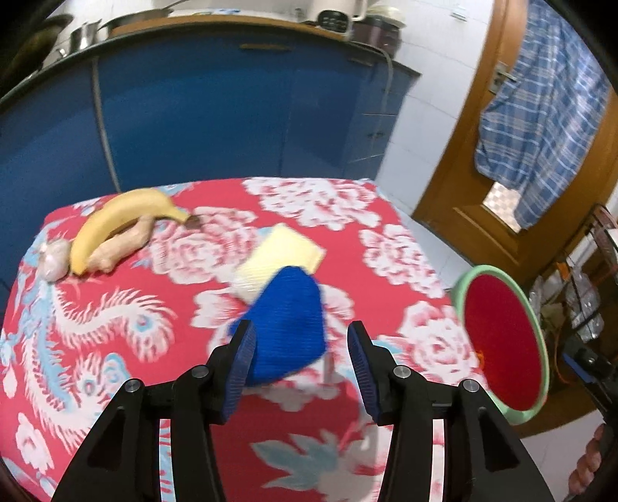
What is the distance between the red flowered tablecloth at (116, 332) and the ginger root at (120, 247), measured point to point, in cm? Roughly 8.6 cm in a straight line.
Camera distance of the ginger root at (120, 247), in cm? 18.7 cm.
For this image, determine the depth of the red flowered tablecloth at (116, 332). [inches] Around 5.9 in.
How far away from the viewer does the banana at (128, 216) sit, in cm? It's 21.0 cm away.
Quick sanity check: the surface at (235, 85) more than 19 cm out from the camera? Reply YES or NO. YES
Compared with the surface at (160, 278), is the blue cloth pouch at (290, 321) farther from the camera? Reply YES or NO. NO
